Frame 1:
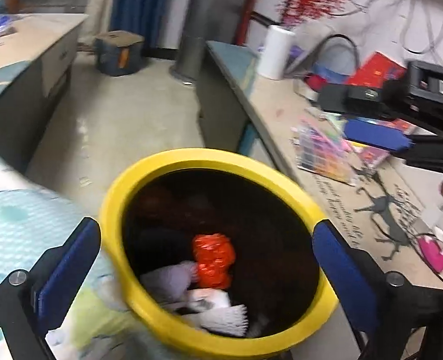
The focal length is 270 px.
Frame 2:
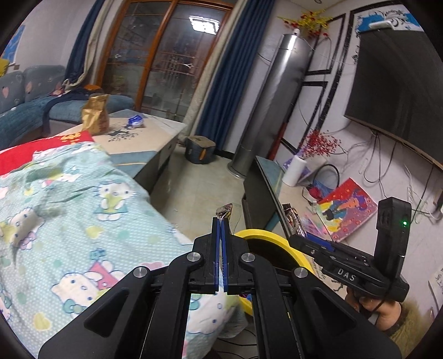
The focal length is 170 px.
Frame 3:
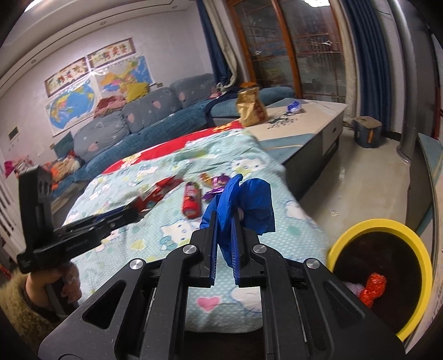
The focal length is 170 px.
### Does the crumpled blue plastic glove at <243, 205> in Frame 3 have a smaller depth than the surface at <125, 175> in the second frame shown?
yes

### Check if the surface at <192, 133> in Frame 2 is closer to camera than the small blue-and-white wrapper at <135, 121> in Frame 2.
no

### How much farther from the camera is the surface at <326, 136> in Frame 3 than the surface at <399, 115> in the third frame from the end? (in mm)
830 millimetres

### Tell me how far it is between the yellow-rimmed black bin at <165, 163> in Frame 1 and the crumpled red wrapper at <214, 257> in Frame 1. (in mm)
176 millimetres

